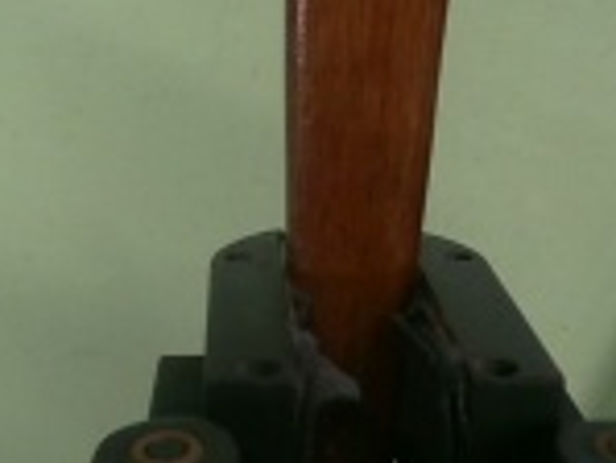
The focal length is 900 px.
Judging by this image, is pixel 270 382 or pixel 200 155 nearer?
pixel 270 382

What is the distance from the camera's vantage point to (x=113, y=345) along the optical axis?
7.13 inches

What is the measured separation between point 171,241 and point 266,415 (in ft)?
0.36

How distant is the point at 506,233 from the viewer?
17.8 cm

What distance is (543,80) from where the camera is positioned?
7.07 inches

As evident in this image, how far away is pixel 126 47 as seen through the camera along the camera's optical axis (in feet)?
0.61

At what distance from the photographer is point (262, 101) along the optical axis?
18.3cm

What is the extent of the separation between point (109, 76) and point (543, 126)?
88 mm

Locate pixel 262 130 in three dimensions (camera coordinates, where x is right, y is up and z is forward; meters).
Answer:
(-0.009, 0.020, 0.182)

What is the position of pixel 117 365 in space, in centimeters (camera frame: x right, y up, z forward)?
(-3.9, -2.7, 18.1)

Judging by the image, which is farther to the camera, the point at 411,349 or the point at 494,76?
the point at 494,76

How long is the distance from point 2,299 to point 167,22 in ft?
0.22

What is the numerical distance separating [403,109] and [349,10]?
10mm

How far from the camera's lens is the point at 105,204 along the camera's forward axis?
0.601 feet

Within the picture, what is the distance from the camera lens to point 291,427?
0.08m

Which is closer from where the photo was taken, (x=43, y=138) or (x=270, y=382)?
(x=270, y=382)

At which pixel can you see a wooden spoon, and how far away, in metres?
(378, 26), 0.075 metres

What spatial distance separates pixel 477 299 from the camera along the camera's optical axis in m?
0.09
